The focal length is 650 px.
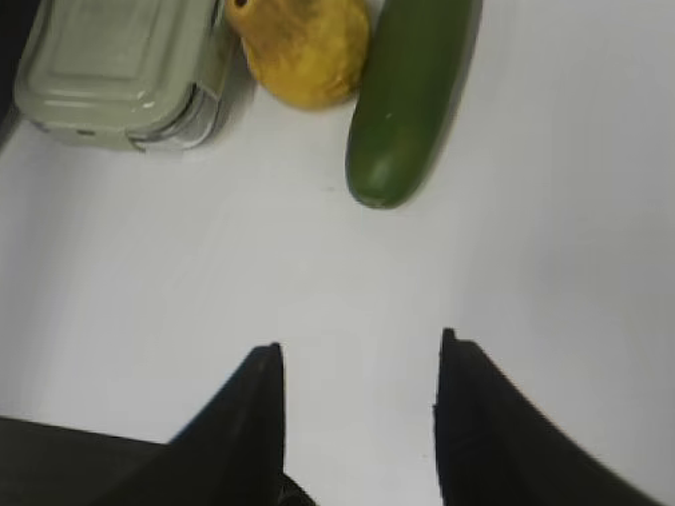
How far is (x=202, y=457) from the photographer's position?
0.08 metres

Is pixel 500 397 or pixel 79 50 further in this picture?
pixel 79 50

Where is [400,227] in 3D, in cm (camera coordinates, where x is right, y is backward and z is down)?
(3.2, -32.9, -1.3)

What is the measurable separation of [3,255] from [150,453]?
5.95 inches

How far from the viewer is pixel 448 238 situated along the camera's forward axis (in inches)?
12.61

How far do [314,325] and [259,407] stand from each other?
0.23 metres

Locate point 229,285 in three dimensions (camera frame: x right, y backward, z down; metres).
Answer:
(-0.057, -0.346, 0.017)

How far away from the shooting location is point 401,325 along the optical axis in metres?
0.32

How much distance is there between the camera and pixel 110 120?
323mm

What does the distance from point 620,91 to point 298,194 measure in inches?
6.67

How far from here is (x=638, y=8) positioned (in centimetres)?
32.6

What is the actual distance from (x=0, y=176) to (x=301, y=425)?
0.24 m

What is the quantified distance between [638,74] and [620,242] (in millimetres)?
87

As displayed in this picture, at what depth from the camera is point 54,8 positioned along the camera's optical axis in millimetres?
352

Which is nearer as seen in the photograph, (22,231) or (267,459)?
(267,459)

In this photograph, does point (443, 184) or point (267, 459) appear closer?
point (267, 459)

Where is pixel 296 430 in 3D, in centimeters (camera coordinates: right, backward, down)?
(-2.0, -31.6, 8.5)

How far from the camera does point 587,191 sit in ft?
1.01

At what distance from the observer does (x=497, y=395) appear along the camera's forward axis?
9.6 cm

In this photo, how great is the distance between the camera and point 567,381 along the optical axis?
0.29 metres

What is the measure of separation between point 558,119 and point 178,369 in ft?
0.75
